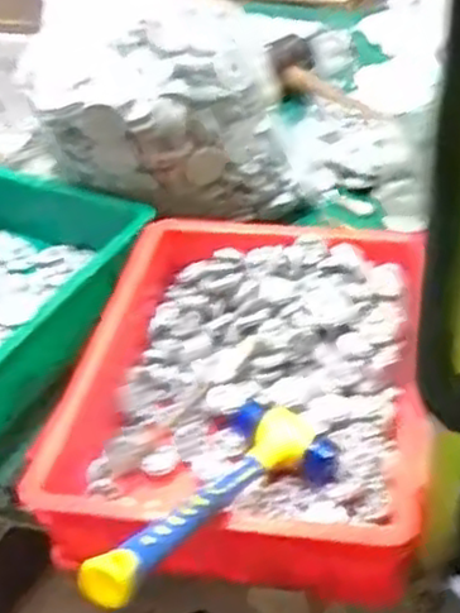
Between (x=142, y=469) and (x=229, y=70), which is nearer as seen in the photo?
(x=142, y=469)

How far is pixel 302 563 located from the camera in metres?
0.585

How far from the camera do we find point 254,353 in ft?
2.550

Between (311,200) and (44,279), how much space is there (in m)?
0.317

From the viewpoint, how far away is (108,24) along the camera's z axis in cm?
87.9

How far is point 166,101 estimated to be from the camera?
82.4cm

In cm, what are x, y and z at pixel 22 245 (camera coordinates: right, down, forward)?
(-23.0, -6.7, 96.2)

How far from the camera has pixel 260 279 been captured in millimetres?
807

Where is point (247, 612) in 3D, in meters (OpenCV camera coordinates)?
(0.018, 0.324, 0.912)

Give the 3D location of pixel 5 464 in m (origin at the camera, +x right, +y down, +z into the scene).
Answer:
(-0.194, 0.137, 0.753)

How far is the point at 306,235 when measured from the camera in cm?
81.7

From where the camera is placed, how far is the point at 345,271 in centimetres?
79.2

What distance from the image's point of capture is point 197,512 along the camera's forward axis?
20.97 inches

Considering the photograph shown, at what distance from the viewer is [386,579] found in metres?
0.579

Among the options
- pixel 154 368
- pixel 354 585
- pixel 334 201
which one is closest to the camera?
pixel 354 585

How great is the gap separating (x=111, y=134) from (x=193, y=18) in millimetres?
178

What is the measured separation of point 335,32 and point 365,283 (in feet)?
2.256

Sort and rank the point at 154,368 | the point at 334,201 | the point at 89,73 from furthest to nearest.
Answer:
the point at 334,201 > the point at 89,73 > the point at 154,368

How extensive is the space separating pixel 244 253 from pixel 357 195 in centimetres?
24.9

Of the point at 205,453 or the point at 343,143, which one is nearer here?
the point at 205,453

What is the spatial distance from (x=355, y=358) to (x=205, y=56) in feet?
1.115

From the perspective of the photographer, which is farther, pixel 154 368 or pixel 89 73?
pixel 89 73

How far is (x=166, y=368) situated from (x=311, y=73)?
1.997 ft
